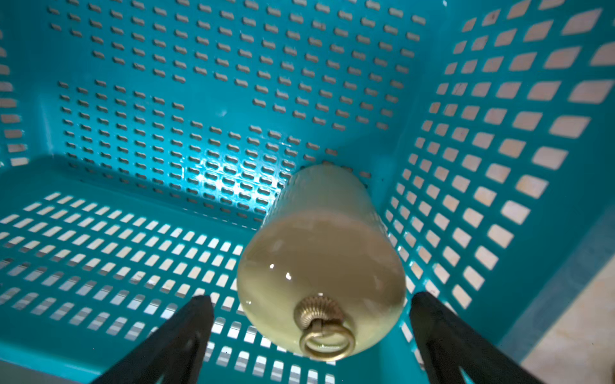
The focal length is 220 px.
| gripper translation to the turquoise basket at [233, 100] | 59 mm left, 71 mm up and 112 mm forward |
